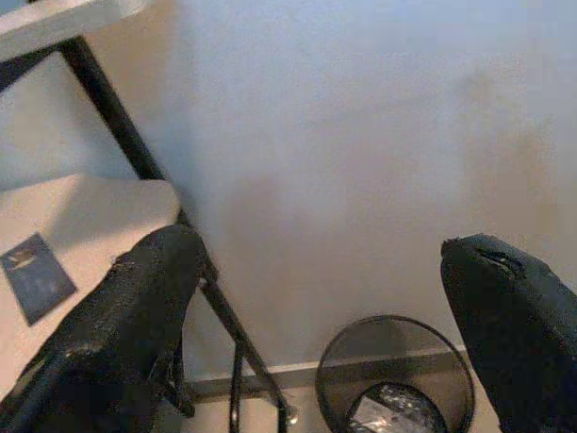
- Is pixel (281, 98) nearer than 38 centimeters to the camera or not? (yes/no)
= no
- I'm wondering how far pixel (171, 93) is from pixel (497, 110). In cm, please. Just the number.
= 41
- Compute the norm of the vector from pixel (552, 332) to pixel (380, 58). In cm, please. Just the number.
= 44
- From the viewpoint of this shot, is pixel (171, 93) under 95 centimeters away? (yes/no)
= yes
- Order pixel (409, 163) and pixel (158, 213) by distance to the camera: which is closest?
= pixel (158, 213)
